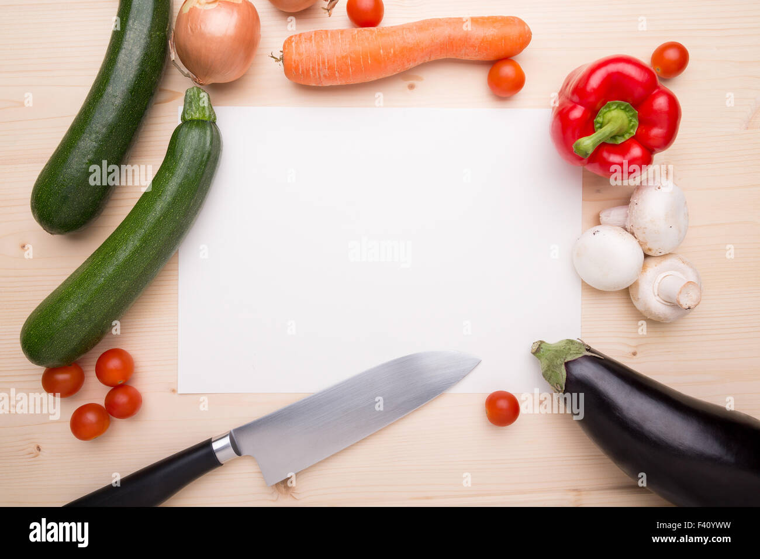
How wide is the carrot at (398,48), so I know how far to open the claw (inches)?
about 1.3 inches
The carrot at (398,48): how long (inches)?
about 7.0 inches
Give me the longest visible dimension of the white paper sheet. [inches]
about 12.1 inches
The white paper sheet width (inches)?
about 7.5 inches
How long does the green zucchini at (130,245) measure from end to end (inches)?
about 8.3 inches
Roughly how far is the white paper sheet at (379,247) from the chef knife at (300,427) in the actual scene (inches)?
about 5.7 inches
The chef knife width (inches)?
about 1.8 inches
